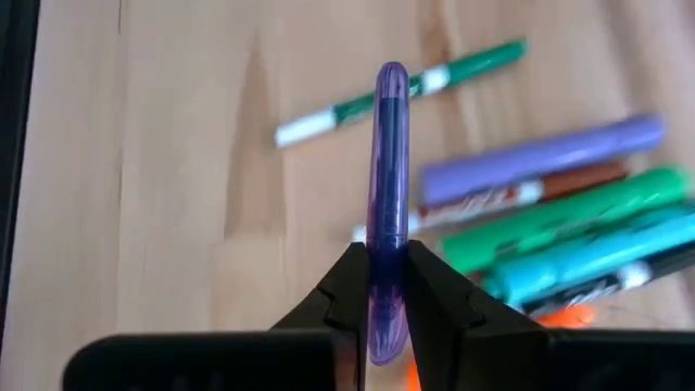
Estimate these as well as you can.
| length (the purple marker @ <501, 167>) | 12 centimetres. |
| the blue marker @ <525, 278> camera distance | 15 centimetres. |
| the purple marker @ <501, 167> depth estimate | 16 centimetres. |
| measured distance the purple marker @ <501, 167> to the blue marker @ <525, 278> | 5 centimetres. |
